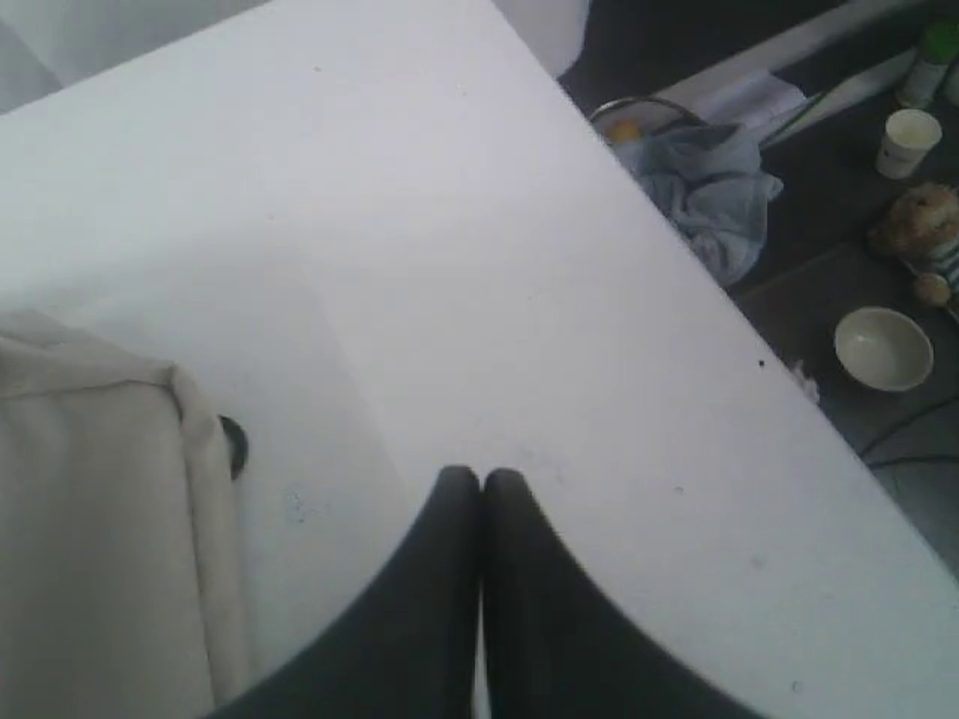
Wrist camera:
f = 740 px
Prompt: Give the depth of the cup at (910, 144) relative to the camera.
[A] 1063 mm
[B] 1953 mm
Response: A

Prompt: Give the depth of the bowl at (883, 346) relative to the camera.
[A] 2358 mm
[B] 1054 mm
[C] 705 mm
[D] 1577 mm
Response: B

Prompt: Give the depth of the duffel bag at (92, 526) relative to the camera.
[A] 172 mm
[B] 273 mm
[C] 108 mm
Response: B

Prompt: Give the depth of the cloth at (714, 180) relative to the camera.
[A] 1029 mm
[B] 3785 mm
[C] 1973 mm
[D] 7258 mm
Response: A

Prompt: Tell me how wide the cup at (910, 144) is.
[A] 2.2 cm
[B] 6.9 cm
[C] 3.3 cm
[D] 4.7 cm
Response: B

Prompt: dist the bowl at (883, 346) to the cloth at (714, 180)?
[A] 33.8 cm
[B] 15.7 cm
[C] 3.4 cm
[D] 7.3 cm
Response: A

